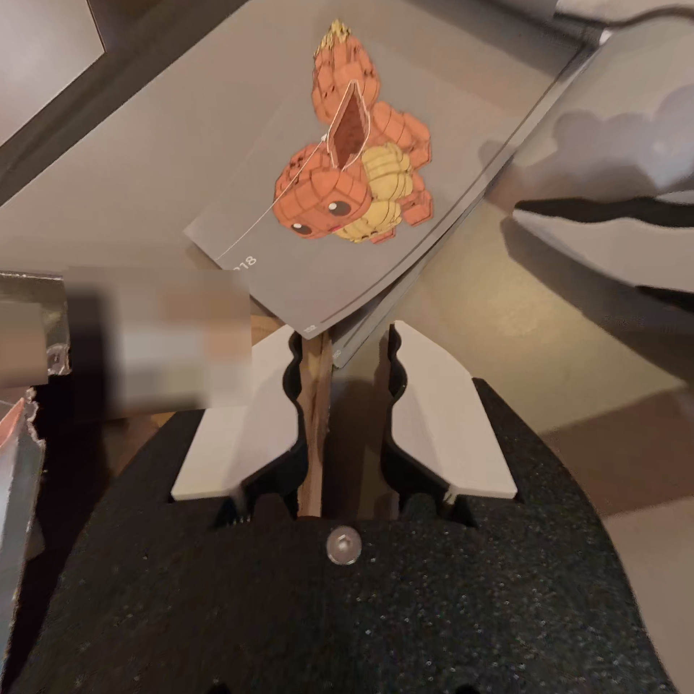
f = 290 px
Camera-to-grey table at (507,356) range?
Approximately 13.9 cm.
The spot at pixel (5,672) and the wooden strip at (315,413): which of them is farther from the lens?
The spot at pixel (5,672).
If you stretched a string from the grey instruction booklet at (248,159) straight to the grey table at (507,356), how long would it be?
Approximately 18.4 cm.
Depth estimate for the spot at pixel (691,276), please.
Approximately 9.2 cm.
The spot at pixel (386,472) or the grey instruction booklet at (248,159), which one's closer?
The spot at pixel (386,472).
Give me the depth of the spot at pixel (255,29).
Approximately 18.2 cm.
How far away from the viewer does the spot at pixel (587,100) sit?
Approximately 13.4 cm.
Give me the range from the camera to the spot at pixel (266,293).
Approximately 17.0 cm.
